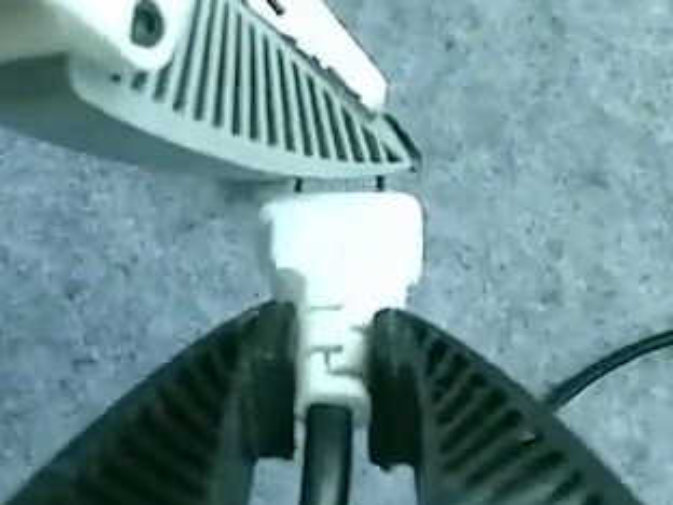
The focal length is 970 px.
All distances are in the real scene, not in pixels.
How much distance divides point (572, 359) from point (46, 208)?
0.12 m

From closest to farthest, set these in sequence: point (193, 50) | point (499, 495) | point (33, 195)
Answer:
point (499, 495)
point (193, 50)
point (33, 195)

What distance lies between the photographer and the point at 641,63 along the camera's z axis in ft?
0.76

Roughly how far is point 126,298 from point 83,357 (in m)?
0.01

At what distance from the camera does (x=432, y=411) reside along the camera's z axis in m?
0.11

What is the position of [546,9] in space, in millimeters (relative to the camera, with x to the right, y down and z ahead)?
(51, -59, 231)

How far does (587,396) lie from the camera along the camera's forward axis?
0.743ft

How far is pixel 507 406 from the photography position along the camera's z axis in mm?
108

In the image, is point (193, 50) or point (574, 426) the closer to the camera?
point (193, 50)

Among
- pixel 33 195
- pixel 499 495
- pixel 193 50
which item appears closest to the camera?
pixel 499 495

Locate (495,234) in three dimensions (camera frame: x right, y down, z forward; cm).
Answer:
(3.7, -0.4, 22.7)

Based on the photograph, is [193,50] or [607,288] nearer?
[193,50]

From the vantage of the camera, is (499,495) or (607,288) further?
(607,288)

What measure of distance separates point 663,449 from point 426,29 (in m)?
0.11

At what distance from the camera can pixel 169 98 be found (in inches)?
4.59

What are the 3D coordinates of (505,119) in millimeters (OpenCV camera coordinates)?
(40, -32, 229)

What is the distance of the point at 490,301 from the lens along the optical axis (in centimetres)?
22.6

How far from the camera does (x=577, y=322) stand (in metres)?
0.23

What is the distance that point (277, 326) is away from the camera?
12.3 centimetres

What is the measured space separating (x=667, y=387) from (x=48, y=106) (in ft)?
0.55

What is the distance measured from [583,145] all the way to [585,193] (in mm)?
12

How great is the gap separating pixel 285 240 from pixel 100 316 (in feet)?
0.32

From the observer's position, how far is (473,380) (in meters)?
0.11
